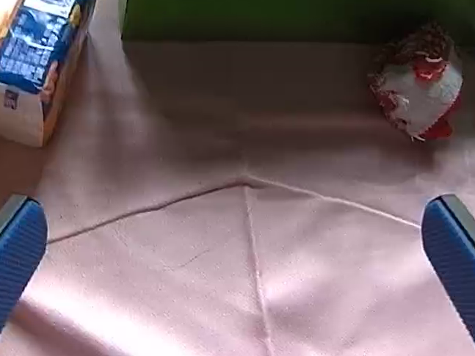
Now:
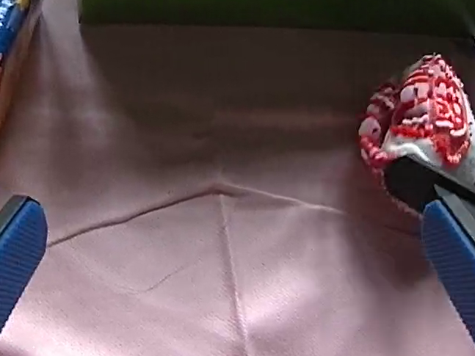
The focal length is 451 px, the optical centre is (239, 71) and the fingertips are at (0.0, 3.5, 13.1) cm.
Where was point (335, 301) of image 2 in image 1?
[348, 283]
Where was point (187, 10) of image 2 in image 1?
[216, 28]
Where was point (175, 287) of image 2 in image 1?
[203, 265]
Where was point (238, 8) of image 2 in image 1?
[262, 26]
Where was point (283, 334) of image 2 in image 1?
[299, 310]
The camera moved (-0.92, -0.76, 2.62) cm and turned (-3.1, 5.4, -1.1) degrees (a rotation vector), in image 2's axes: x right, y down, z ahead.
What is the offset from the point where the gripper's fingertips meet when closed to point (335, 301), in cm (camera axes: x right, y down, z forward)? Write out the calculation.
Same point in image 1: (348, 283)
Lens distortion: large, but it mostly cancels out here
Corrected for the turn = (348, 283) rotated by (3.1, -5.4, 1.1) degrees = (298, 252)
Shift in y = 252 − 301 = -49 px
Pixels from centre = 252 − 71 = 181 px
Depth = (focal length × move down − pixels from centre × move ahead) / shift = (451 × (-0.76) − 181 × 2.62) / (-49) = (-342.76 − 474.22) / (-49) = -816.98 / (-49) = 16.7 cm
Right of the camera ≈ 4.0 cm
Down from the camera ≈ 9.5 cm
Offset = (right, down, depth) − fingertips = (4.0, 9.5, 16.7) − (0.0, 3.5, 13.1) = (4.0, 6.0, 3.6) cm
Between the fingers? no
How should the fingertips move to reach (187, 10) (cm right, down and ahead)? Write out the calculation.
Same point in image 1: (216, 28)
Lens distortion: small
Corrected for the turn = (216, 28) rotated by (3.1, -5.4, 1.1) degrees = (174, 2)
Shift in x = 174 − 187 = -13 px
Pixels from centre = 174 − 239 = -65 px
Depth = (focal length × move right − pixels from centre × move ahead) / shift = (451 × (-0.92) − (-65) × 2.62) / (-13) = (-414.92 − (-170.3)) / (-13) = -244.62 / (-13) = 18.8 cm
Right of the camera = (x − centre x) × depth / focal length = (187 − 239) × 18.8 / 451 = -2.2 cm
Down from the camera = (y − centre y) × depth / focal length = (10 − 71) × 18.8 / 451 = -2.5 cm
Offset = (right, down, depth) − fingertips = (-2.2, -2.5, 18.8) − (0.0, 3.5, 13.1) = (-2.2, -6.0, 5.7) cm
Between the fingers? no
